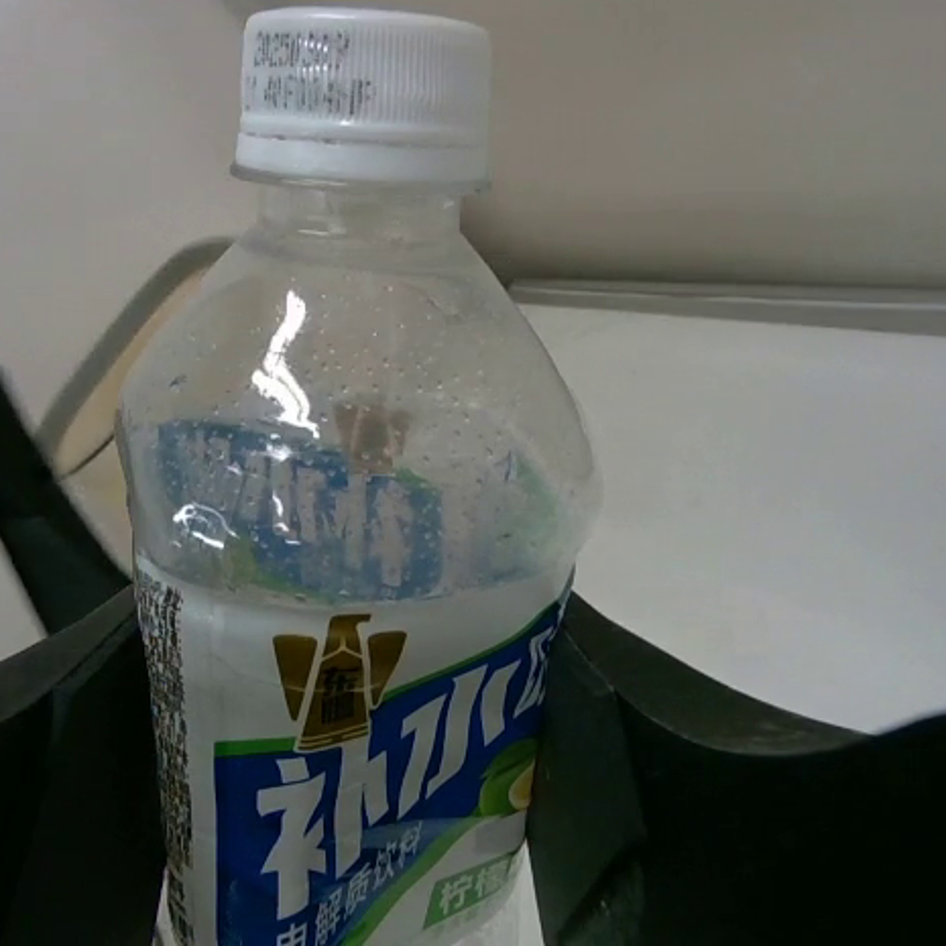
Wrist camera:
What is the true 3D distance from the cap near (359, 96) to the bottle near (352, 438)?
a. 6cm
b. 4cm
b
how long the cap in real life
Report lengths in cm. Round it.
3cm
